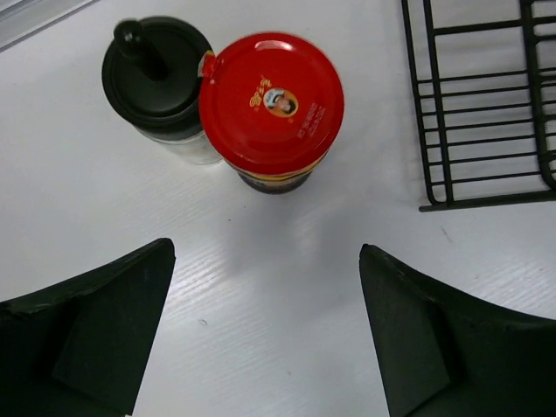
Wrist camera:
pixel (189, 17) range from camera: 29 centimetres
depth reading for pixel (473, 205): 28 centimetres
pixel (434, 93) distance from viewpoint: 29 centimetres
